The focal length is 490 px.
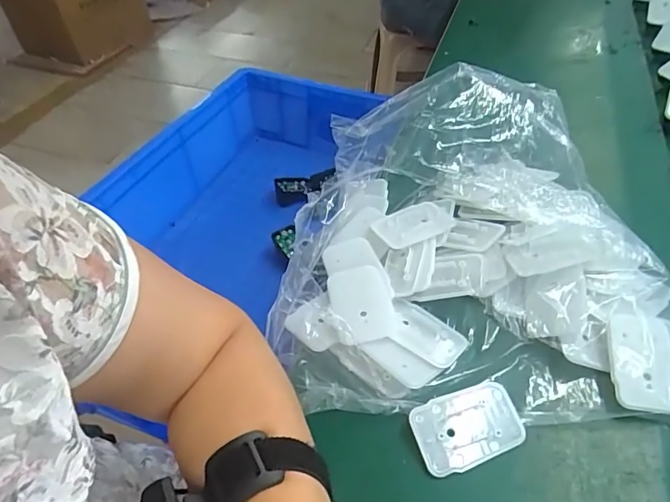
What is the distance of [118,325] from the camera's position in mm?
237

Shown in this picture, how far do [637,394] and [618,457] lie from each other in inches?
1.73

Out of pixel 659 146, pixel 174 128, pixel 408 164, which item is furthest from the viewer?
pixel 174 128

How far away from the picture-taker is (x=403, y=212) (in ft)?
1.409

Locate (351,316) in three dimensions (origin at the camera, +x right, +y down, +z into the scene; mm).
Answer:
(13, 48, 357)

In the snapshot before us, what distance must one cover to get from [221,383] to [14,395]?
124 millimetres

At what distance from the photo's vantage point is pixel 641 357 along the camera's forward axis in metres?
0.310

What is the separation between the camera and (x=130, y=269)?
24.6cm

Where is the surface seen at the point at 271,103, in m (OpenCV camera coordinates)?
(-0.112, -0.265, 0.885)

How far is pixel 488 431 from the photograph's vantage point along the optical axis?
0.309 m

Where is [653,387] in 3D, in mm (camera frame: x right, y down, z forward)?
(211, 90, 307)

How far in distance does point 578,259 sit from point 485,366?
11.1 centimetres

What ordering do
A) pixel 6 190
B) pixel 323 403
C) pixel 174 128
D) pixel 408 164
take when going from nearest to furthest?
pixel 6 190
pixel 323 403
pixel 408 164
pixel 174 128

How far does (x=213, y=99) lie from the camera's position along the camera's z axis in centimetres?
81.5

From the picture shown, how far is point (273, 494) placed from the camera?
0.741ft

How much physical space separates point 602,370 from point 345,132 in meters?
0.309

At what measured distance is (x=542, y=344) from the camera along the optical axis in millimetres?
340

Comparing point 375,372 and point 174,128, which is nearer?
point 375,372

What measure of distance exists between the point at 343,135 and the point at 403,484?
324mm

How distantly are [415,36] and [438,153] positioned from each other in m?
1.044

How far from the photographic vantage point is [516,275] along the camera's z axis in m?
0.370

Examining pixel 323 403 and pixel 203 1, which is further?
pixel 203 1

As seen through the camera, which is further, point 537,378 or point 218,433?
point 537,378
